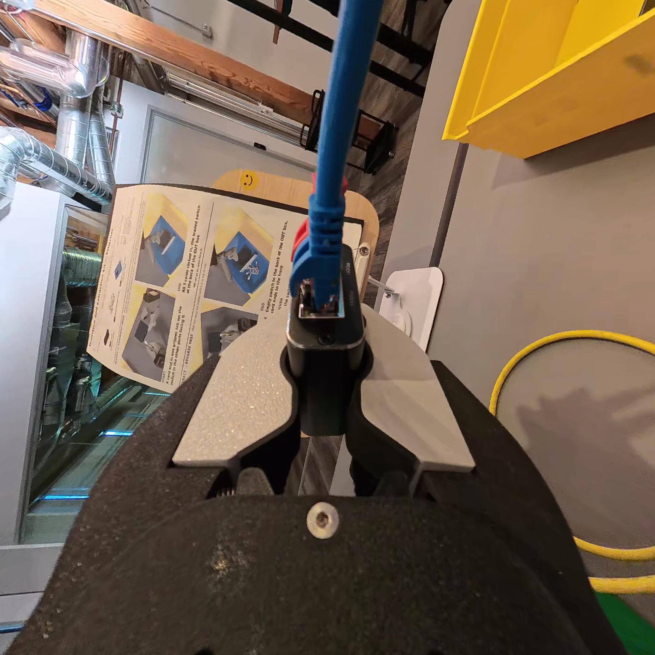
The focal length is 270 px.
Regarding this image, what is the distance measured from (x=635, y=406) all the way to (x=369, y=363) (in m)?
0.23

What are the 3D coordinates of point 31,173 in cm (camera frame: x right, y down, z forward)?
(-251.4, -131.1, 233.5)

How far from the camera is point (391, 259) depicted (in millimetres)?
568

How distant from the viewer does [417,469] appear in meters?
0.06

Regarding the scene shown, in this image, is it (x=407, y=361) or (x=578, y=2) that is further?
(x=578, y=2)

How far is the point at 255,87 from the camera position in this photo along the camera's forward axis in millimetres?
2364

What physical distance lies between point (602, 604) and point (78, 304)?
189.30 inches

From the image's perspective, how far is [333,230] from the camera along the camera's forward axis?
0.225ft

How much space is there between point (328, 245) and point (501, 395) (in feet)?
0.99

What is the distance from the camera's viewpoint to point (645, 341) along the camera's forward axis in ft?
0.63

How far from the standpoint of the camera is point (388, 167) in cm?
236.6

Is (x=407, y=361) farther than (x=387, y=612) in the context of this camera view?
Yes

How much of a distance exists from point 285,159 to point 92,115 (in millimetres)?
2057

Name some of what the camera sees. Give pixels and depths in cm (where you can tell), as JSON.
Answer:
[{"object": "grey table", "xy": [549, 283], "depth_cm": 26.6}, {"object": "small white plate", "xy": [415, 297], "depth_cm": 45.9}, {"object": "black switch", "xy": [326, 382], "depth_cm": 8.8}, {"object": "yellow bin", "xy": [549, 88], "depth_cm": 20.4}, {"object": "red plug", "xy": [301, 234]}]

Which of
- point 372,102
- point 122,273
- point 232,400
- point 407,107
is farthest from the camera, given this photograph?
point 372,102

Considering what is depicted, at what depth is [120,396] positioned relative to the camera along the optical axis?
16.104 feet

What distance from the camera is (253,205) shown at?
36.6 cm

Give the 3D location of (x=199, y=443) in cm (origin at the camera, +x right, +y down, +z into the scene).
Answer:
(-3.1, 2.8, 6.6)
